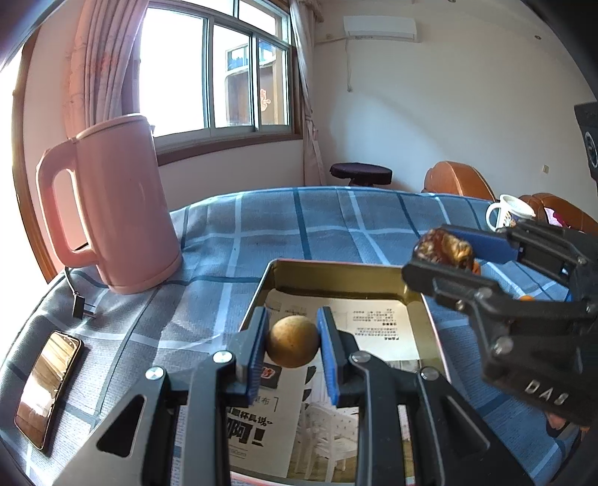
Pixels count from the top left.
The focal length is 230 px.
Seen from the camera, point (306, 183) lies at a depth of 2.39 m.
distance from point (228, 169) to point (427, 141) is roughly 1.99 m
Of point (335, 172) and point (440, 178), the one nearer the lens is point (440, 178).
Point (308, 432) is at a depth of 0.12 m.
